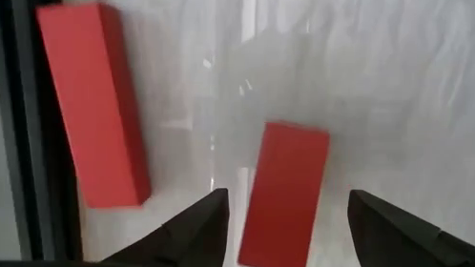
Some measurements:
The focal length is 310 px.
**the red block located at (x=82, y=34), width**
Just about 1.2 inches.

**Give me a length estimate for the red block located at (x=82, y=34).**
Probably 3.4 inches.

